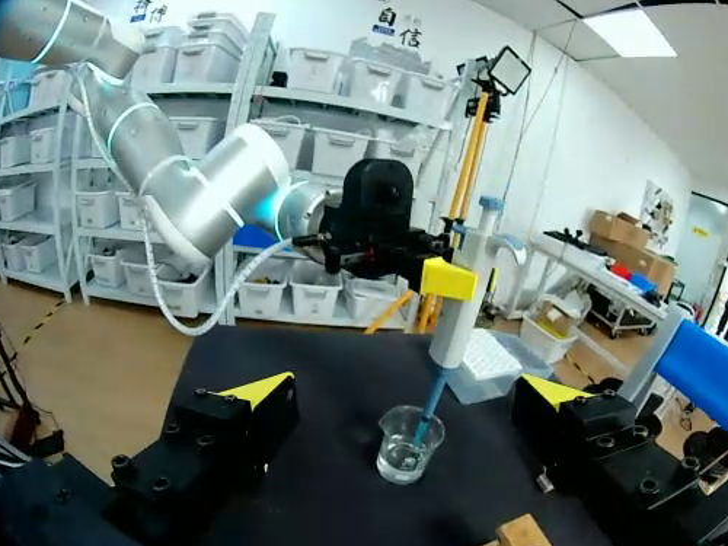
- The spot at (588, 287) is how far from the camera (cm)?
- 262 cm
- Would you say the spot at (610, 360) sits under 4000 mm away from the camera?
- yes
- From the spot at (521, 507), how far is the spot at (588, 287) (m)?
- 3.22 m
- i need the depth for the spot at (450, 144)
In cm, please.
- 154 cm
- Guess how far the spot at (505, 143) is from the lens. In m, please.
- 2.16 m
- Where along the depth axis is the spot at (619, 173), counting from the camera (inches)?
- 98 in
